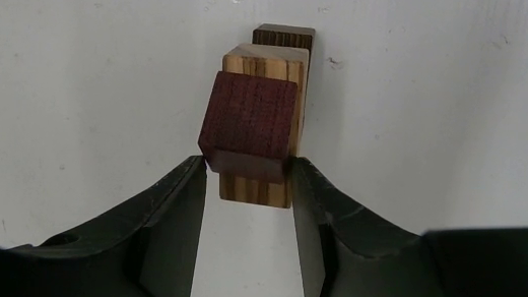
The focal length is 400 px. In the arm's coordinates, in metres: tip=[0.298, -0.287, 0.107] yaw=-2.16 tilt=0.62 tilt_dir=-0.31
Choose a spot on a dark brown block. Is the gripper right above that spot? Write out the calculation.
Dark brown block: at (276, 35)
Where the gripper would land: (245, 165)
Gap right in the picture: about 0.003 m
Gap up in the picture: about 0.043 m
Picture right, in the arm's axes = (cos(yaw), sin(yaw)) = (cos(-2.16), sin(-2.16)) = (-0.556, -0.831)
Picture up, in the arm's axes = (-sin(yaw), cos(yaw)) = (0.831, -0.556)
Move = gap right * picture right + gap up * picture up = 0.003 * (-0.556, -0.831) + 0.043 * (0.831, -0.556) = (0.034, -0.026) m
New position = tip + move = (0.298, -0.287) + (0.034, -0.026) = (0.332, -0.313) m
Distance to move = sqrt(0.034^2 + (-0.026)^2) = 0.043 m
Lined up (within 0.02 m)? 0.043 >= 0.02, so no
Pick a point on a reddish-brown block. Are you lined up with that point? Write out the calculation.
Reddish-brown block: at (250, 113)
Where the gripper would land: (245, 165)
Gap right in the picture: about 0.004 m
Gap up in the picture: about 0.022 m
Picture right, in the arm's axes = (cos(yaw), sin(yaw)) = (cos(-2.16), sin(-2.16)) = (-0.556, -0.831)
Picture up, in the arm's axes = (-sin(yaw), cos(yaw)) = (0.831, -0.556)
Move = gap right * picture right + gap up * picture up = 0.004 * (-0.556, -0.831) + 0.022 * (0.831, -0.556) = (0.016, -0.016) m
New position = tip + move = (0.298, -0.287) + (0.016, -0.016) = (0.314, -0.303) m
Distance to move = sqrt(0.016^2 + (-0.016)^2) = 0.023 m
Lined up (within 0.02 m)? 0.023 >= 0.02, so no
